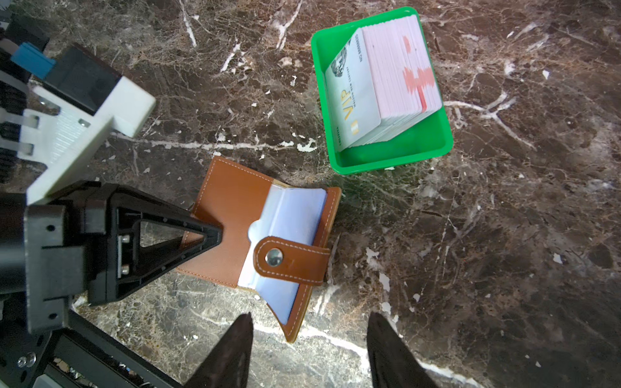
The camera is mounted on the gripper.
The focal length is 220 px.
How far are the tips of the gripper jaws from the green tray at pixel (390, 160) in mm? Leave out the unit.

130

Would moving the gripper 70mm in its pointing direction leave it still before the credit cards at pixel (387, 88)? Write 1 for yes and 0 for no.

1

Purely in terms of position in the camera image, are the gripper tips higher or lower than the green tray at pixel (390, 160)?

lower

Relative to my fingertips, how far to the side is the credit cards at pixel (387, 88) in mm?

right by 68

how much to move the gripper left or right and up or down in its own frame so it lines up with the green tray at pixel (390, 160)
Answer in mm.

right by 67 and up by 37

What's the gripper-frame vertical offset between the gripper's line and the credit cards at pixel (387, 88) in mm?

up by 85

